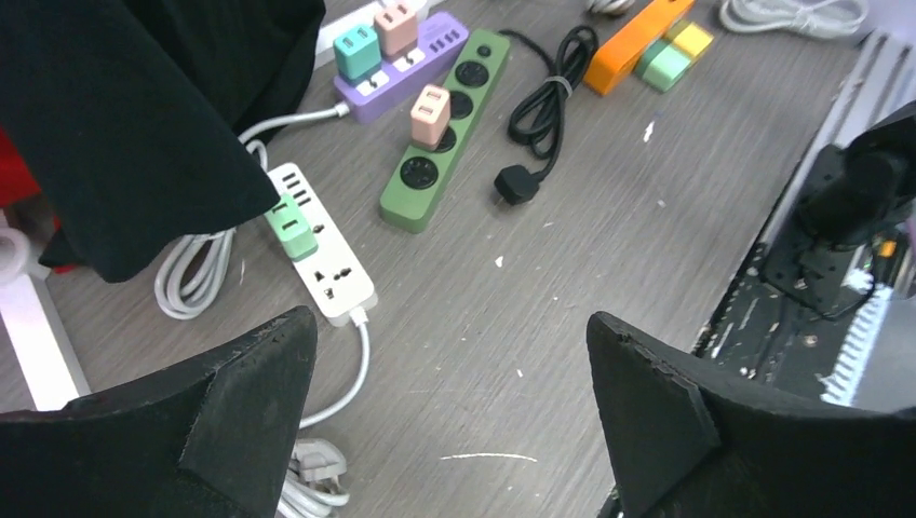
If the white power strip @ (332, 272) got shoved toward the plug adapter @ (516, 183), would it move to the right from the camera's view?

Yes

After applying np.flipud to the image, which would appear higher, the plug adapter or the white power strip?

The white power strip

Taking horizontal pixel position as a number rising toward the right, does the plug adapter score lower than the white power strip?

No

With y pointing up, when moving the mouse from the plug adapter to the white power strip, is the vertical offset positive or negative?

Negative

